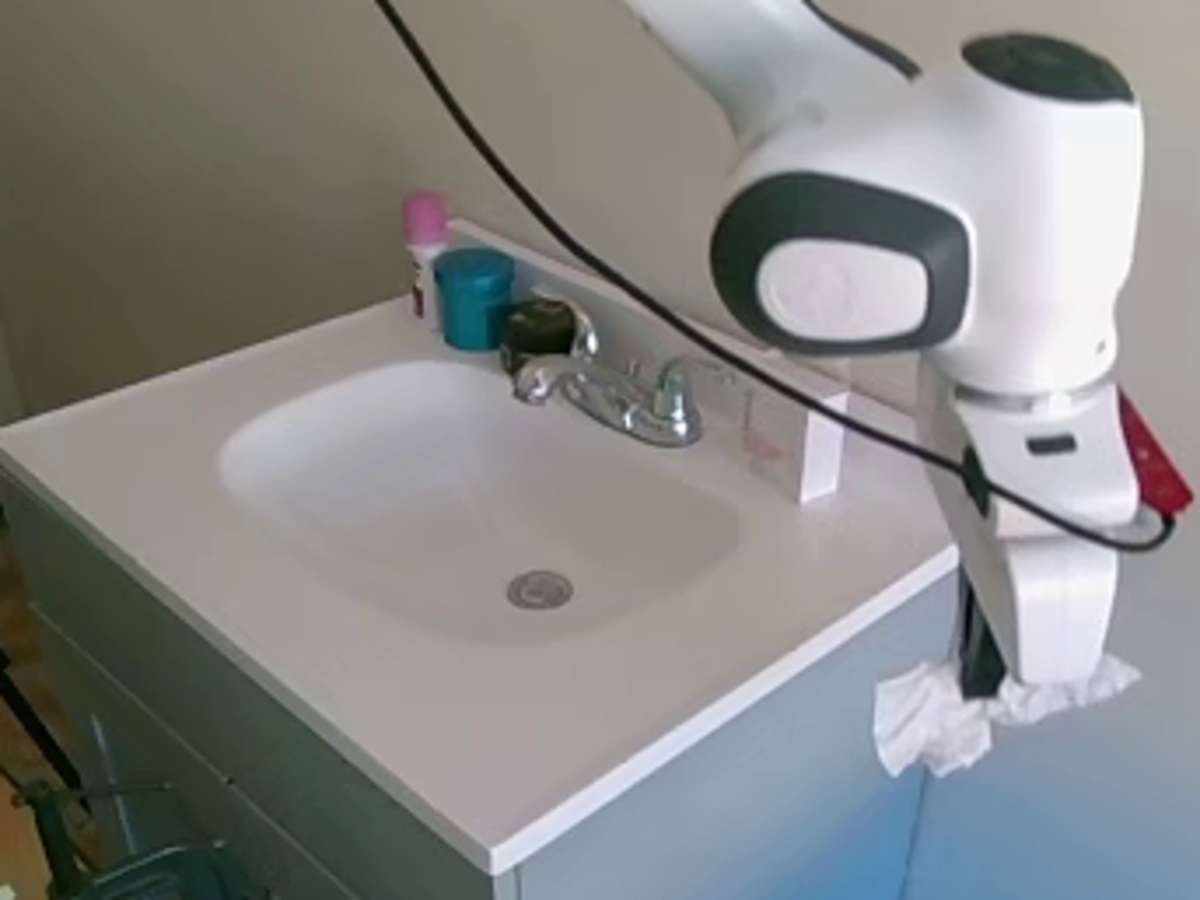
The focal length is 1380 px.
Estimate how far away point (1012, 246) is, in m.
0.558
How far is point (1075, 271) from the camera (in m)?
0.562
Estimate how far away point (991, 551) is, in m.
0.646
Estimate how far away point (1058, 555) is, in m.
0.593
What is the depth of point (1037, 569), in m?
0.594
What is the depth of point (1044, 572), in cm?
59.4
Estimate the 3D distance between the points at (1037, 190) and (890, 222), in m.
0.059
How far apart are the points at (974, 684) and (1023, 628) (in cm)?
14.6
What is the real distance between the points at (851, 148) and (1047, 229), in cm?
8.5
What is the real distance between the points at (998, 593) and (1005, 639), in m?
0.022
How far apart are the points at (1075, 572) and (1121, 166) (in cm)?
16.8
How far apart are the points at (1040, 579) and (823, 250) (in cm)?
16.9
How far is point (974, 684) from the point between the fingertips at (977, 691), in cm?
1.9
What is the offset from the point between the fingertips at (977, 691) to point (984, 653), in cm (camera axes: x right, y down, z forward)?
-0.4, -2.3, -3.8
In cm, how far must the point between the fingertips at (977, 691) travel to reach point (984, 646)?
5.0
